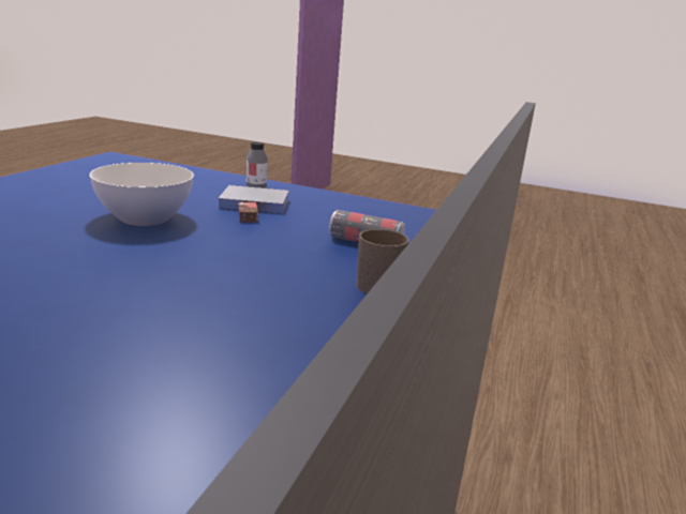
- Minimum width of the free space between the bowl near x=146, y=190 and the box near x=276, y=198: 0.079 metres
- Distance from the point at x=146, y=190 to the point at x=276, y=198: 0.299 metres
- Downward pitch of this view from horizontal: 22 deg
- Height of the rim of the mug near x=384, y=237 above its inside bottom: 0.080 metres
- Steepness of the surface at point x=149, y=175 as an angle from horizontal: 73 deg
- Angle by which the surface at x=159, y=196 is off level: 76 deg
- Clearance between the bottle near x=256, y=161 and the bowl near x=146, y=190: 0.219 metres
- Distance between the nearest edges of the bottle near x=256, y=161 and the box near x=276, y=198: 0.062 metres
